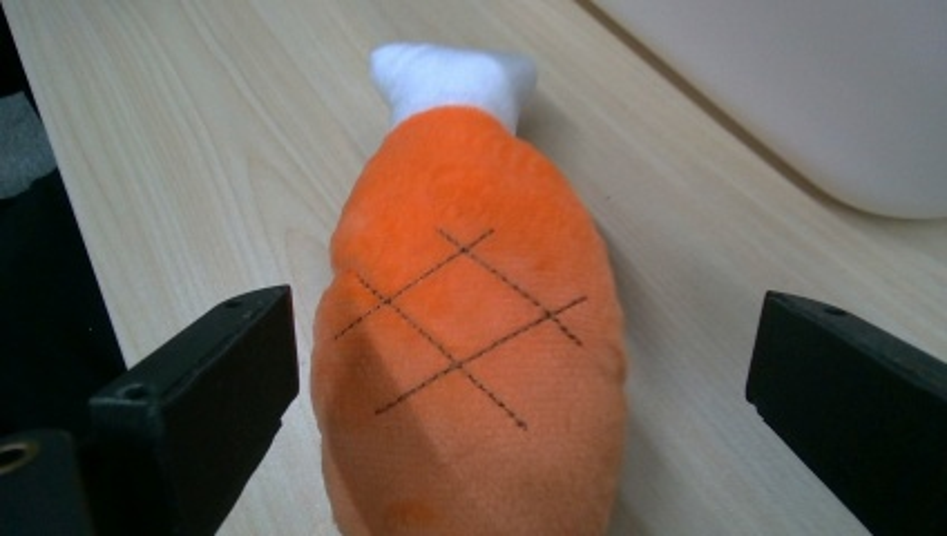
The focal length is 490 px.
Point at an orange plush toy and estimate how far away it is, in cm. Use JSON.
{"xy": [467, 356], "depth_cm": 9.7}
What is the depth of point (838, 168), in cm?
13.7
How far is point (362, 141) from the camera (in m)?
0.187
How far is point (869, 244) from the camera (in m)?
0.146
